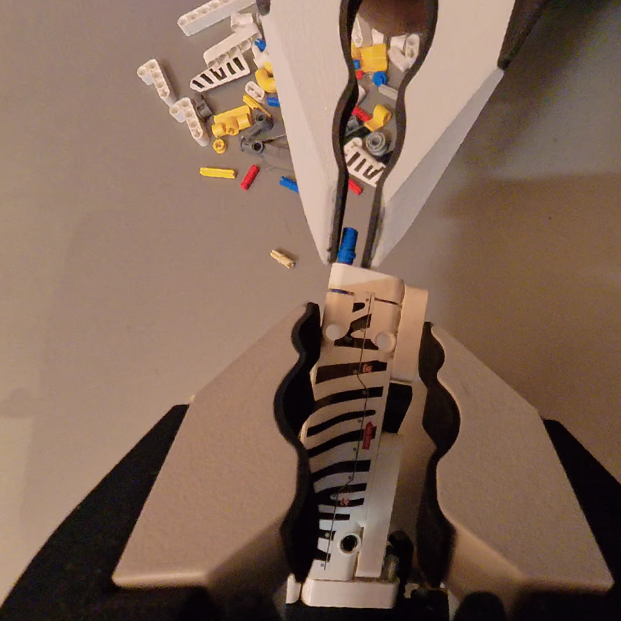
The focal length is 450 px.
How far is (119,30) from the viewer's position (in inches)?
14.03

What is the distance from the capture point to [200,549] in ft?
0.22

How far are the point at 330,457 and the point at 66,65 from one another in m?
0.36

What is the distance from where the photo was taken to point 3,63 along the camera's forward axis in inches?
15.30

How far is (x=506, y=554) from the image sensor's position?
0.192 feet

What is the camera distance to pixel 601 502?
0.06 m

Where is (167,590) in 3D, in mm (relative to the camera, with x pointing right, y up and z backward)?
(-19, -39, -61)

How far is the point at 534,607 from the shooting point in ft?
0.17

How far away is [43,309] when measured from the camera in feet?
1.06

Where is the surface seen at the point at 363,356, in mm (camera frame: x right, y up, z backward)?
(18, -15, -135)

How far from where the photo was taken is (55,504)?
287 millimetres

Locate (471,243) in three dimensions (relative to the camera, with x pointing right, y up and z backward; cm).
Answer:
(8.9, 3.4, -23.4)

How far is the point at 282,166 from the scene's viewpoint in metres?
0.28
